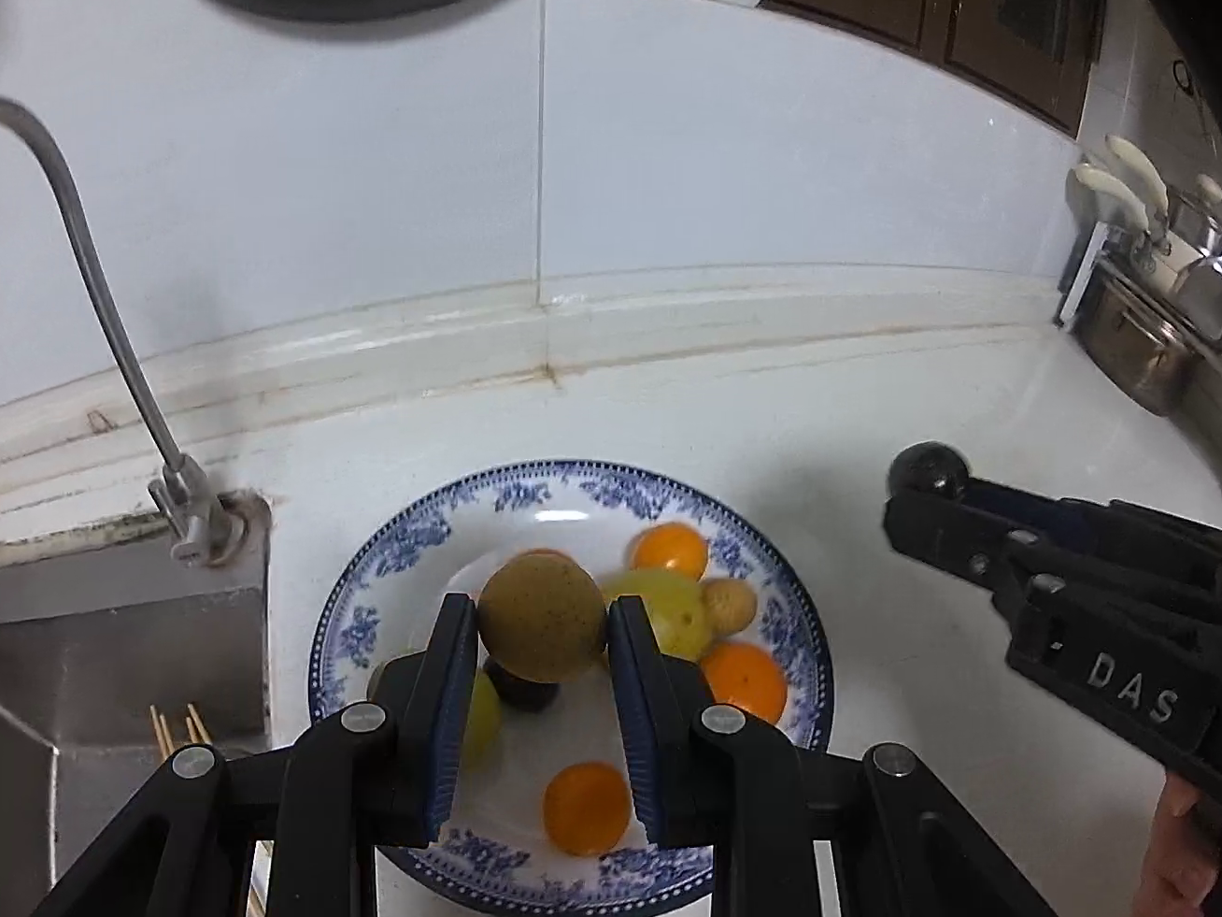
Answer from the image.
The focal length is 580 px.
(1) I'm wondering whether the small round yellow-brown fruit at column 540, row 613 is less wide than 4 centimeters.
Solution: Yes.
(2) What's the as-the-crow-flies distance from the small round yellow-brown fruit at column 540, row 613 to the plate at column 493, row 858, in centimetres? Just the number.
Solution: 11.9
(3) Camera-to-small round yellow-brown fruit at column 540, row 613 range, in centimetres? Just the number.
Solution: 11.4
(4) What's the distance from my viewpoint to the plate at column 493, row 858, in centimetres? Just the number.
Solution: 16.5
